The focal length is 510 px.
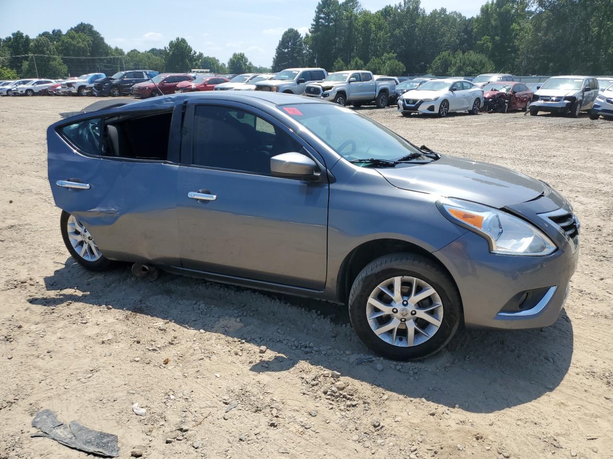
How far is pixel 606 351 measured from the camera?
3617 millimetres

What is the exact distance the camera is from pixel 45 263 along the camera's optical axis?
5.55 m

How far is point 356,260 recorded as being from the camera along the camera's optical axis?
371cm

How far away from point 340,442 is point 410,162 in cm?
221

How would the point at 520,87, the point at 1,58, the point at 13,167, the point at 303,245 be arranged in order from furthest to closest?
1. the point at 1,58
2. the point at 520,87
3. the point at 13,167
4. the point at 303,245

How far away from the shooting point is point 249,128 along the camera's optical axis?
4.07 m

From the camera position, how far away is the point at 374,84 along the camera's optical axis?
89.3ft

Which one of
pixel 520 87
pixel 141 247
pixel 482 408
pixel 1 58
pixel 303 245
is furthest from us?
pixel 1 58

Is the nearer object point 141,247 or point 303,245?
point 303,245

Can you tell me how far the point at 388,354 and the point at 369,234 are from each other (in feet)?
2.74

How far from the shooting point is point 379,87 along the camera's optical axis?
27.7m

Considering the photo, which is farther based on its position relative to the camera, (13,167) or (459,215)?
(13,167)

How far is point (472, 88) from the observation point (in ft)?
78.2

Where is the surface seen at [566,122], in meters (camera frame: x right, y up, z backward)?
(9.59, 3.94, -18.88)

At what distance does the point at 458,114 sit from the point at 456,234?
73.7 feet

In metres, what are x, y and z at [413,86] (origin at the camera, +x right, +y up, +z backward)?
(6.22, 8.33, -29.75)

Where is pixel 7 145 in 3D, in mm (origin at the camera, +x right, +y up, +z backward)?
(-7885, 2216, -13508)

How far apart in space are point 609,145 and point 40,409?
14255 mm

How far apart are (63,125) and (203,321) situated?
8.00ft

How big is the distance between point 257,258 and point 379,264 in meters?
1.00

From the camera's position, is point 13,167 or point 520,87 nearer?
point 13,167

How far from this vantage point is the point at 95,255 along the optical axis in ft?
16.6

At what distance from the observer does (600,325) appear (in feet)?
13.1
